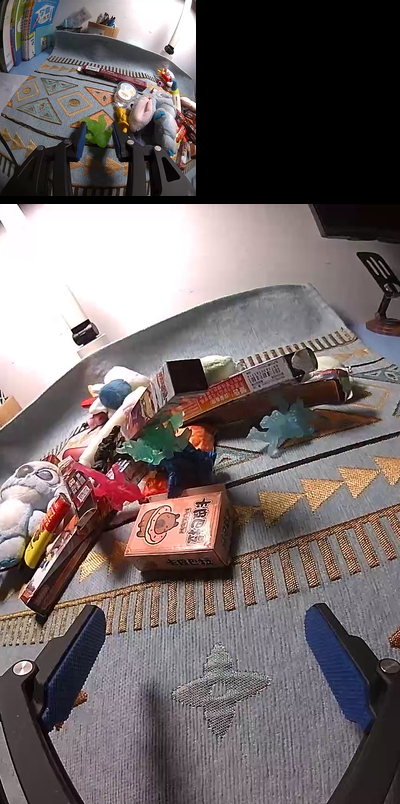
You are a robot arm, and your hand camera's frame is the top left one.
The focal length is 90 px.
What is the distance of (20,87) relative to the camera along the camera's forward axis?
140mm

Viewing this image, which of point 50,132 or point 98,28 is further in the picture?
point 98,28

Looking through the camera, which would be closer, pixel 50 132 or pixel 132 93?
pixel 50 132

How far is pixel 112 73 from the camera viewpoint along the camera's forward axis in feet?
0.661

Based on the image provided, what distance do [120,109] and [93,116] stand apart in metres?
0.044

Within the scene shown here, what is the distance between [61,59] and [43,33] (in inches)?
5.49

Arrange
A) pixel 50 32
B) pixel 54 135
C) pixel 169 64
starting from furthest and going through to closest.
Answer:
pixel 50 32 > pixel 169 64 > pixel 54 135

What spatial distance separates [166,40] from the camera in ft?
0.774

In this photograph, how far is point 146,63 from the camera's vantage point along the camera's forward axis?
245mm

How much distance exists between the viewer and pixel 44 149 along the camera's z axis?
0.063 m

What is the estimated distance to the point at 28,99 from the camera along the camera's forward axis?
0.128 metres

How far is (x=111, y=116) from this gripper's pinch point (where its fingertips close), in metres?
0.031

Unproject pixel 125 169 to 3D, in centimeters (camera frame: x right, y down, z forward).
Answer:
(3.8, 9.6, 9.5)

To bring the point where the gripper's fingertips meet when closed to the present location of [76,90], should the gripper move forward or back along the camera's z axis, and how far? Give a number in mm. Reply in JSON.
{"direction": "forward", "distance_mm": 41}

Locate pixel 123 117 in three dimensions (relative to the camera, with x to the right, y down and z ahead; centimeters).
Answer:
(3.7, 2.8, 12.7)

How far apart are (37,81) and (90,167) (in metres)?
0.182

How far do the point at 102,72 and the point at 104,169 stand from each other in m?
0.178

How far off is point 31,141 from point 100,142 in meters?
0.093

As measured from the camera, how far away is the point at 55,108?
0.135 metres

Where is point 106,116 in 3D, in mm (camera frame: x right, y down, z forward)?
(13, 29, 147)

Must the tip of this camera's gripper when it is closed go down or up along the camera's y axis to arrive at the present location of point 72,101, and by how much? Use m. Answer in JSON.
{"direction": "up", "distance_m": 0.034}

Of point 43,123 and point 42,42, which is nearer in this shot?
point 43,123

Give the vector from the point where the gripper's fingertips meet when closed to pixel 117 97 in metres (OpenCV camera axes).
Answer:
(0.034, -0.041, 0.035)

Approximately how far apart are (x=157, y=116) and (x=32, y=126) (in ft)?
0.578

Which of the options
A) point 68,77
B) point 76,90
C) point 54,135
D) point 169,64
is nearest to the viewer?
point 54,135

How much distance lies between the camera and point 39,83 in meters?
0.159

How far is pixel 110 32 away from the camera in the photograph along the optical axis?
7.69 inches
